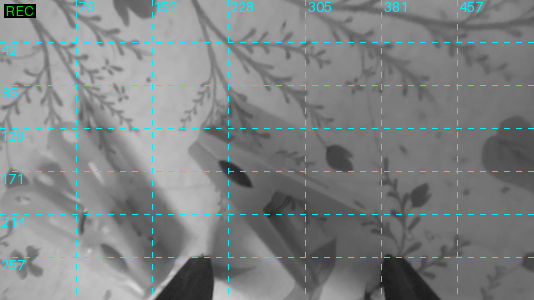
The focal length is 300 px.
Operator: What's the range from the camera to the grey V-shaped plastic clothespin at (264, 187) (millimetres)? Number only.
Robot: 85
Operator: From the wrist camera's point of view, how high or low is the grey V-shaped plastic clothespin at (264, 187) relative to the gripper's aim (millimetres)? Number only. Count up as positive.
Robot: +31
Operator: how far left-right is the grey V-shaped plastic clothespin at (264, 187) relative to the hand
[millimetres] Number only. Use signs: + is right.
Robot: -9
